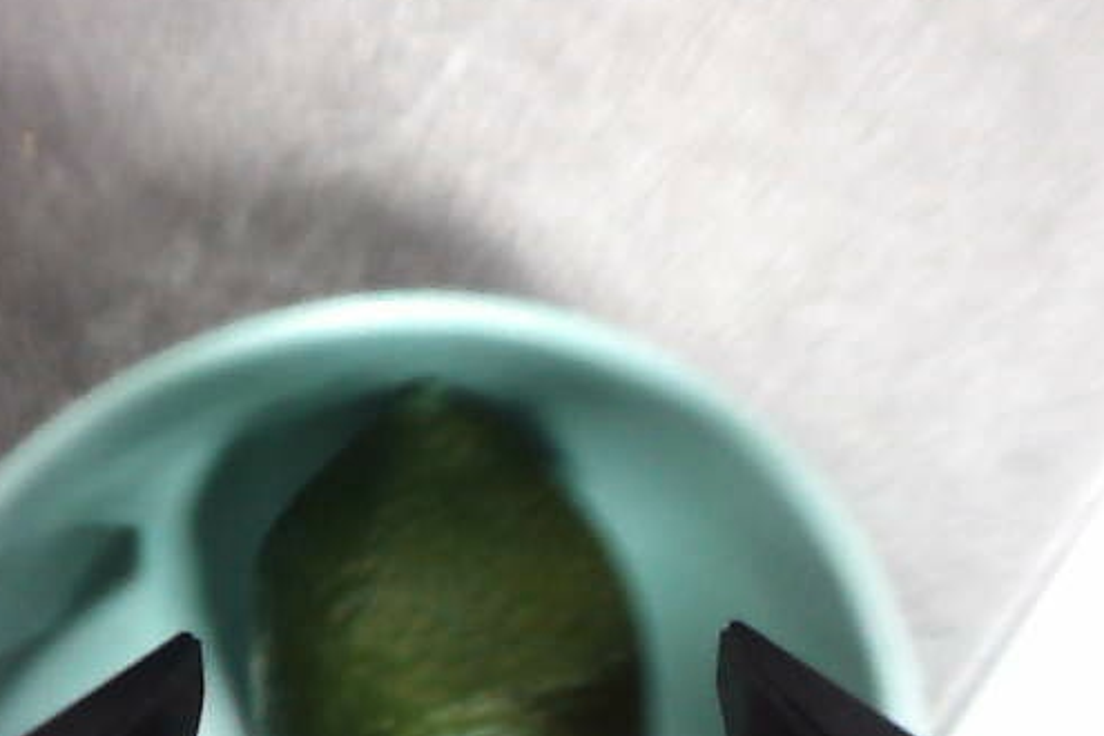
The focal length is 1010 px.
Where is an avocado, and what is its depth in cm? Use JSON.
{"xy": [449, 705], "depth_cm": 11.4}
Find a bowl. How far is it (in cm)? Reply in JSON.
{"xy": [739, 458], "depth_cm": 12.5}
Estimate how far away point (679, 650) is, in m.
0.15
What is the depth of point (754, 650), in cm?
11.3
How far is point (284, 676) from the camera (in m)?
0.12
